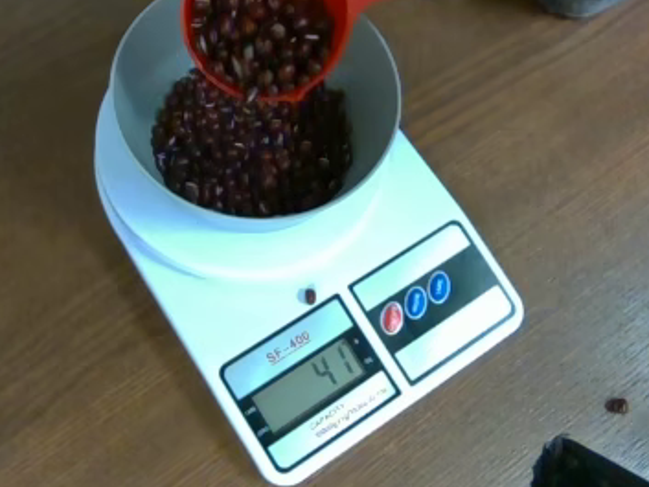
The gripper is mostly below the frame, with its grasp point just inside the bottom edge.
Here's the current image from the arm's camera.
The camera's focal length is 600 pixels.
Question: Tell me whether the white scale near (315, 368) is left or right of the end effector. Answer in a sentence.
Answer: For alignment with the white scale near (315, 368), the direction of travel is right.

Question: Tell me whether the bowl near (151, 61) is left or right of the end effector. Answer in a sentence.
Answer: For alignment with the bowl near (151, 61), the direction of travel is left.

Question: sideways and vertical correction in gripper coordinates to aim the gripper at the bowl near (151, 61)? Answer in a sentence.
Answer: The in-plane displacement from the gripper axis to the bowl near (151, 61) amounts to 0.05 metres to the left and 0.03 metres up.

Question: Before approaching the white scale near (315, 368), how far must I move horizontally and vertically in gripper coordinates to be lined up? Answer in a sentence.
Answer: Aligning the claw with the white scale near (315, 368) in the tool frame takes 0.02 metres to the right and 0.10 metres down.

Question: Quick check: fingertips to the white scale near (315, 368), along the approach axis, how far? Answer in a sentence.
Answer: The fingertips would draw level with the white scale near (315, 368) after a forward move of 0.16 metres.

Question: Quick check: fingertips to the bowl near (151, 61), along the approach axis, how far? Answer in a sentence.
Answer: The gripper's remaining advance to be level with the bowl near (151, 61) is 0.21 metres.

